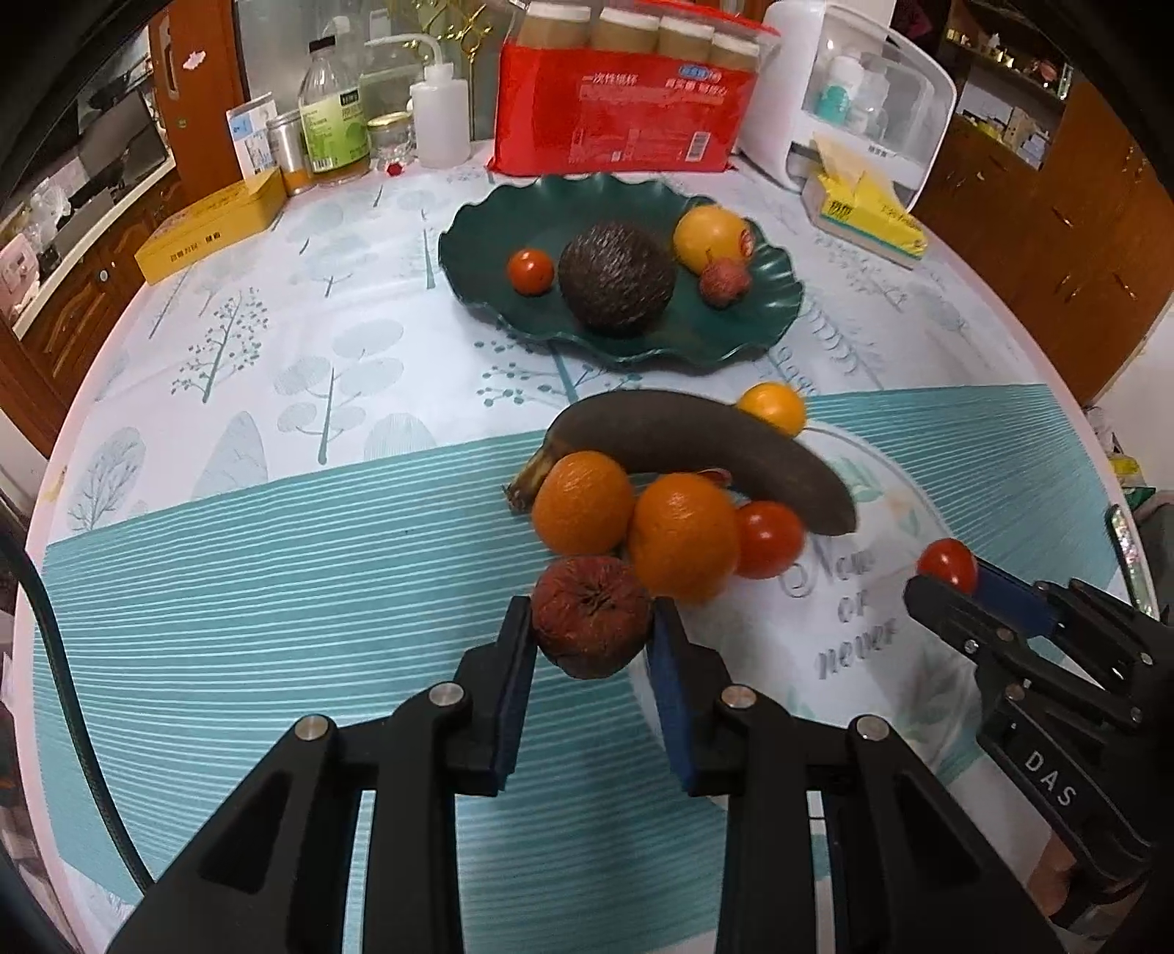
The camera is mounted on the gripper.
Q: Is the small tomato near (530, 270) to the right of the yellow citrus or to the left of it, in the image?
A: left
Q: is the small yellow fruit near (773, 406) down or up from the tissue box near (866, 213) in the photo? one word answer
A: down
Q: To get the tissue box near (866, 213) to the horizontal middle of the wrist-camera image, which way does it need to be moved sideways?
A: left
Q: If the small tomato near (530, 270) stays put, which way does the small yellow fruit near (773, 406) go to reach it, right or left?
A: left
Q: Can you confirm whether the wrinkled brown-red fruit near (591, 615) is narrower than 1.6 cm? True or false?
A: false
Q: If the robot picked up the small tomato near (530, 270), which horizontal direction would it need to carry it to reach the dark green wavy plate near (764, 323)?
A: right
